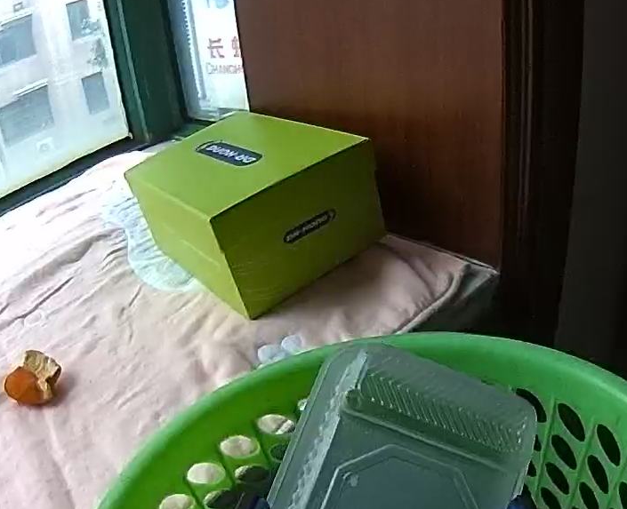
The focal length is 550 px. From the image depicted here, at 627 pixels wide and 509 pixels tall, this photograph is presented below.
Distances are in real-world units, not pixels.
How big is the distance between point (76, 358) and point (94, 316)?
58 mm

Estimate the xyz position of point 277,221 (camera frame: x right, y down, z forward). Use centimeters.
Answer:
(-2.6, -2.4, 38.8)

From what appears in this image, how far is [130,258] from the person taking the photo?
54.2cm

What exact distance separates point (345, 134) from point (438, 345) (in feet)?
0.695

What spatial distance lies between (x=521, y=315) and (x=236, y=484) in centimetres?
28.0

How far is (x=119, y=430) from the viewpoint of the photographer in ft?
1.046

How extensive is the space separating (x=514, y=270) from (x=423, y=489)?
335mm

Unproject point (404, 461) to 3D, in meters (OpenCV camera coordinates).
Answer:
(0.019, 0.044, 0.109)

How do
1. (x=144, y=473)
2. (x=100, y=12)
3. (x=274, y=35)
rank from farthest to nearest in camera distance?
(x=100, y=12)
(x=274, y=35)
(x=144, y=473)

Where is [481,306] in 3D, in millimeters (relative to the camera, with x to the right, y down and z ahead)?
(127, 38, 402)

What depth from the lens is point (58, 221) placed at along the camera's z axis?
698 millimetres

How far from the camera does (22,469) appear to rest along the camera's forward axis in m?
0.299

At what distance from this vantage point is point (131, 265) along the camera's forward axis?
524mm

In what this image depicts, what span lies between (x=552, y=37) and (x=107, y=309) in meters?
0.413

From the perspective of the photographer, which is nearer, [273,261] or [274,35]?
[273,261]

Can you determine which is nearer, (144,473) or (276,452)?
(144,473)

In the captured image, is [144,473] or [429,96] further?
[429,96]

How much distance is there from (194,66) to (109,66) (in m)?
0.157

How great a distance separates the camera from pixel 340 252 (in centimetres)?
43.1

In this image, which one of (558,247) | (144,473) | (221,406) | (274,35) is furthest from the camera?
(274,35)

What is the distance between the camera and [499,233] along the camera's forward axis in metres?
0.394

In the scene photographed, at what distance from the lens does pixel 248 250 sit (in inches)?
14.97

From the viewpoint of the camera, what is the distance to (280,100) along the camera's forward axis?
526 millimetres
